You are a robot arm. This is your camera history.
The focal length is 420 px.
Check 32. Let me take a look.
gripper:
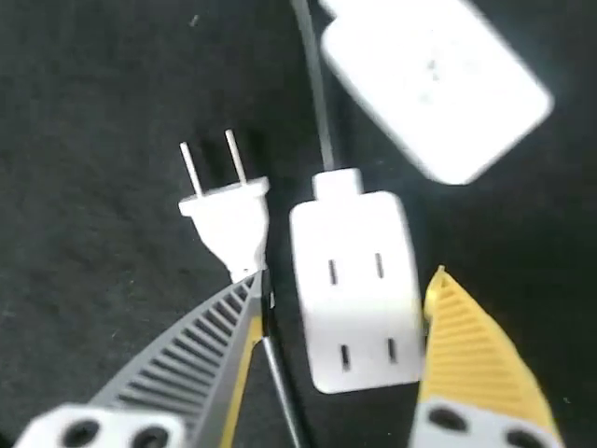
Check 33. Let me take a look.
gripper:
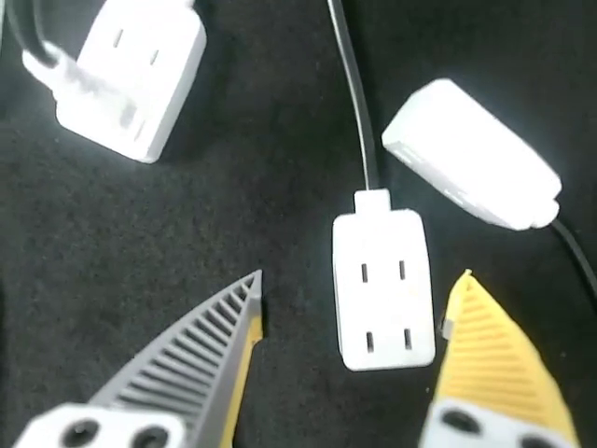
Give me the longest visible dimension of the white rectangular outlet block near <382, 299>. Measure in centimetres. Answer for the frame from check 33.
5 cm

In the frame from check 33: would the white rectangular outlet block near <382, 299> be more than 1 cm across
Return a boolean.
True

